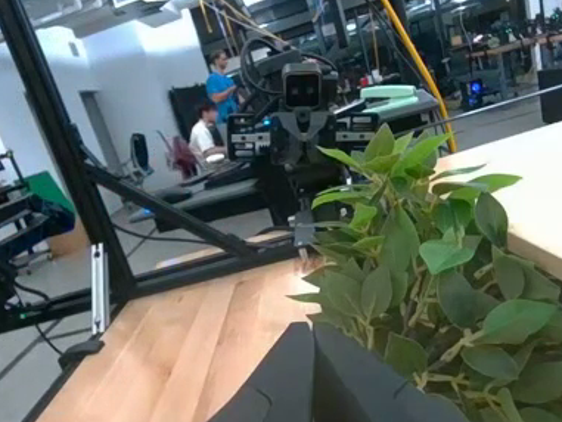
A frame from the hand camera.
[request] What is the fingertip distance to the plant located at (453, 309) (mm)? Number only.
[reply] 157
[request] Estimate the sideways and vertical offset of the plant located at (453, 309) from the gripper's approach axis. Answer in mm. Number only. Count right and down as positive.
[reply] (82, 54)
